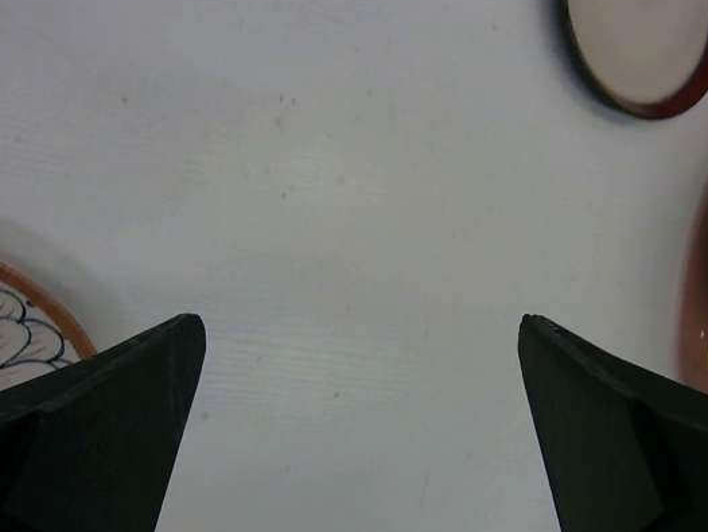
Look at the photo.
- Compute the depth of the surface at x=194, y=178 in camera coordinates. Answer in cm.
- 30.5 cm
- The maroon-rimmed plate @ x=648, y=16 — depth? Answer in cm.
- 42.6 cm
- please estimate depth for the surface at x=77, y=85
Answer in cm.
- 27.8 cm
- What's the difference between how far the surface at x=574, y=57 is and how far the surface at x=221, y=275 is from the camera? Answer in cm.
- 9.0 cm
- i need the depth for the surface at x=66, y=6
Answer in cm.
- 27.3 cm
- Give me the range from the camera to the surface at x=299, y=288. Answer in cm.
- 33.5 cm
